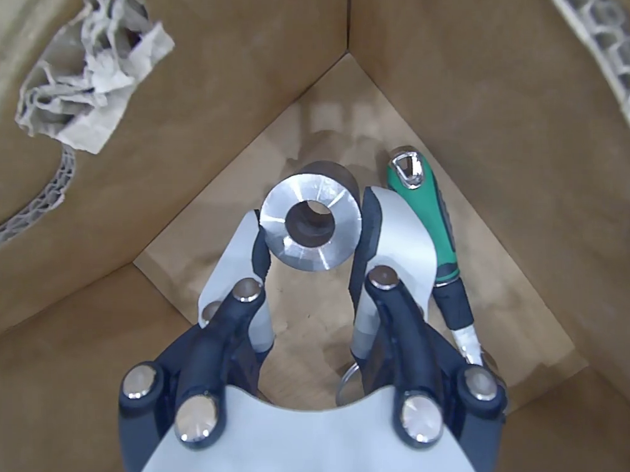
> Tell me the distance between the metal cylinder @ [332, 252] and the box @ [464, 57]. Give it in cm. Answer in JSON.
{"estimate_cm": 7.6}
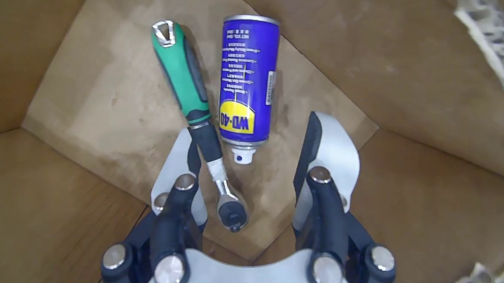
> Tell me the distance between the blue spray can @ [246, 80] and the ratchet wrench @ [181, 71]. Give it in cm. Answer in JSON.
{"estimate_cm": 5.4}
